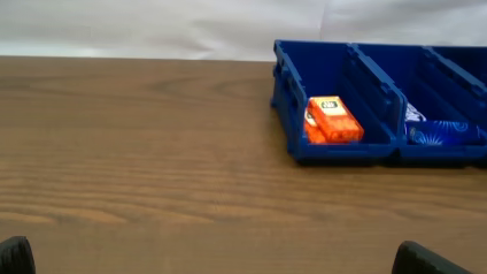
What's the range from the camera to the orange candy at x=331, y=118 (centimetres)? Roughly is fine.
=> About 38cm.
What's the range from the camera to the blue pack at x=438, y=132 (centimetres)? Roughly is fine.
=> About 37cm.
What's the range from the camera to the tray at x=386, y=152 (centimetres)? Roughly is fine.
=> About 37cm.
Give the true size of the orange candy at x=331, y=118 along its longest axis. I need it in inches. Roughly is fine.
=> It comes to about 2in.
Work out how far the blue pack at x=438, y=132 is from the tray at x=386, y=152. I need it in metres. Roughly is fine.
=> My estimate is 0.06m.
